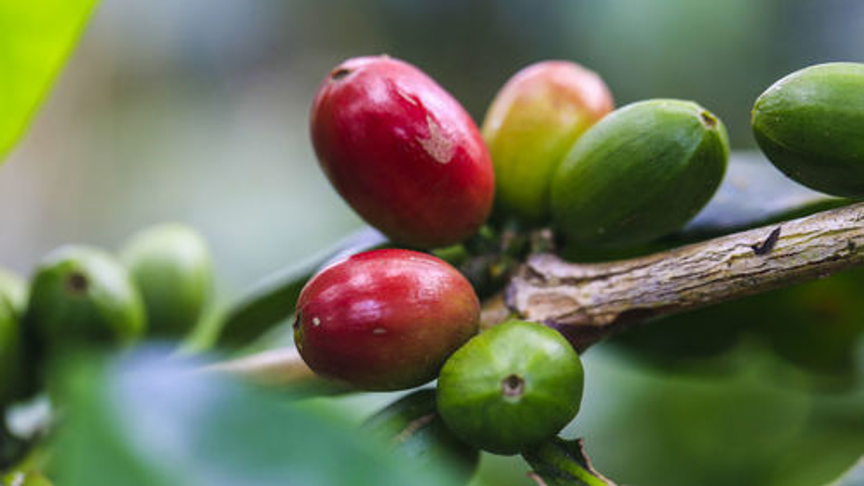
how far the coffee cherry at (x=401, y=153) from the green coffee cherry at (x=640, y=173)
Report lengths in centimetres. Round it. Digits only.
2

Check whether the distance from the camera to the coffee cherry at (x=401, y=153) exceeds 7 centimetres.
yes

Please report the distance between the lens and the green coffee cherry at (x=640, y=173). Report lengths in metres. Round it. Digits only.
0.10

